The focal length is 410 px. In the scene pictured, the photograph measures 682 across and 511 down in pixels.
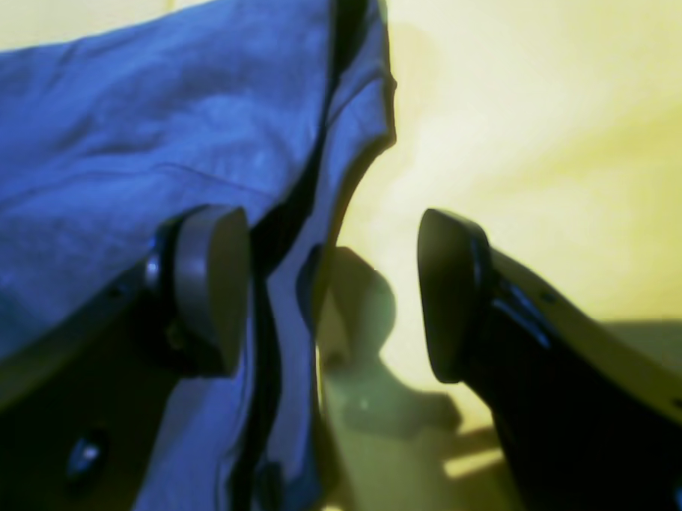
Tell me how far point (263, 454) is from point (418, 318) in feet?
0.24

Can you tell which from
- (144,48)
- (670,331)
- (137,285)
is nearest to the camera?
(137,285)

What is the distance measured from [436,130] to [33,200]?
0.598 feet

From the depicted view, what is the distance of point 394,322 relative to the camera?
0.485 feet

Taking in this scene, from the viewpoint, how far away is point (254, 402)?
5.64 inches

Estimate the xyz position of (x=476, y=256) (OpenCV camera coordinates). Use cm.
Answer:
(2.7, 0.0, 8.2)

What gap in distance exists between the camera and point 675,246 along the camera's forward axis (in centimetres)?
12.3

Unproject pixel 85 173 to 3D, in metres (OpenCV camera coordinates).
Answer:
(-0.116, -0.038, 0.182)

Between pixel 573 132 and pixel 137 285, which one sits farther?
pixel 573 132

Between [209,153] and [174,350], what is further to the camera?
[209,153]

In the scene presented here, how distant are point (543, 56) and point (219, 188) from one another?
0.407 feet

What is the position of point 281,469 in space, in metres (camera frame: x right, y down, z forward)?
(-0.022, 0.077, 0.148)

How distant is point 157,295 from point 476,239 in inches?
2.50

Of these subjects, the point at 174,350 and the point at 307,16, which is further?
the point at 307,16

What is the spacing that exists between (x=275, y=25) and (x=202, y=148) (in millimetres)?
55

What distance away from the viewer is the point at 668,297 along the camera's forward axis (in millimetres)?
122

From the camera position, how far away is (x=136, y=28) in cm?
18.3

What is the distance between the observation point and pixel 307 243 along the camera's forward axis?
157mm

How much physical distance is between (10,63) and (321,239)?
0.644ft

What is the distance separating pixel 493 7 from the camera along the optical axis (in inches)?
5.75

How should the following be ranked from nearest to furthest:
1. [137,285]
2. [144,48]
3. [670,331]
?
[137,285], [670,331], [144,48]

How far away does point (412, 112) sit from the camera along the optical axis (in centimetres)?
15.2

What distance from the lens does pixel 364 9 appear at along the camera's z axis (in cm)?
15.5
